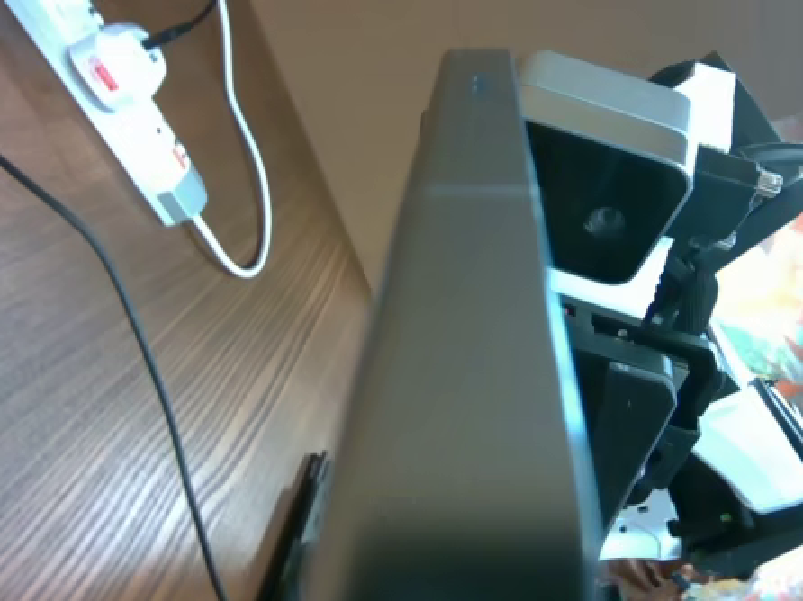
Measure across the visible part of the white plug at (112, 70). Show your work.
True size ≈ 4.9 cm
Endpoints: (87, 87), (145, 49)
Apparent size = √((145 − 87)² + (87 − 49)²) = 69 px
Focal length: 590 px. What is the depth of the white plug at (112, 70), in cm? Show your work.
Distance from the camera = focal length × true size ÷ apparent size = 590 × 4.9 ÷ 69 = 41.9 cm
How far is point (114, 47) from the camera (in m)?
0.40
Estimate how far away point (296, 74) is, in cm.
80.3
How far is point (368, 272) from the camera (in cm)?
96.1
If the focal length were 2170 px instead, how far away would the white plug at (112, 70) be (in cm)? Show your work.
Distance from the camera = focal length × true size ÷ apparent size = 2170 × 4.9 ÷ 69 = 154.1 cm
